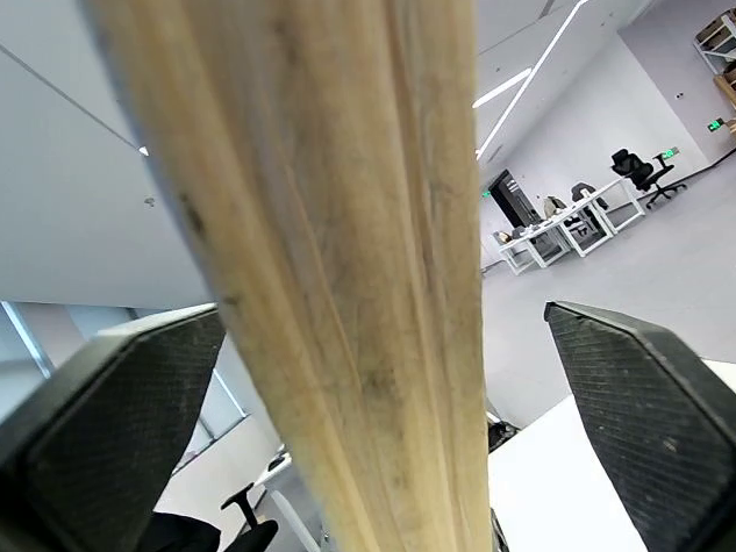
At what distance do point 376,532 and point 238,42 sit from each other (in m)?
0.096

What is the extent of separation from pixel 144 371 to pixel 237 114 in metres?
0.048

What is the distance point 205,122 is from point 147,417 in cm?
5.2

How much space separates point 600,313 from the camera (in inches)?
3.36

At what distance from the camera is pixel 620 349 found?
6.7 cm

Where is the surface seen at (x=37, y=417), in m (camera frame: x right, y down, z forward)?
(-0.042, 0.018, 0.045)

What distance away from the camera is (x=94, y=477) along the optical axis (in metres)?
0.049

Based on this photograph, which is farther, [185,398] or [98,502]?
[185,398]

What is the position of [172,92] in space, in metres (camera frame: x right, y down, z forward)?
(-0.022, -0.021, 0.042)

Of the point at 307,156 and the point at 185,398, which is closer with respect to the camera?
the point at 307,156

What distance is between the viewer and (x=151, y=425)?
0.213 ft

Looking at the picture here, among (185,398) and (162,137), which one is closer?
(162,137)

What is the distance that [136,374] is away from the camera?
0.062 metres

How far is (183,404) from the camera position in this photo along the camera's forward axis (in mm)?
76

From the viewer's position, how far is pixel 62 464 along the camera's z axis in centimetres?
4.5

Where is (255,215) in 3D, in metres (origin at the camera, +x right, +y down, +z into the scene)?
(-0.014, -0.008, 0.046)

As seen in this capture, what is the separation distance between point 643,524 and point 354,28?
9.9 centimetres

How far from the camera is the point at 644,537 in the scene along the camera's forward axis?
6.6cm

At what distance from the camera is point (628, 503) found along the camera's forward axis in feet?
0.229

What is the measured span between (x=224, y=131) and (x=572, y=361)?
9.6 cm

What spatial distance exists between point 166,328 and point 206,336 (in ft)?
0.047
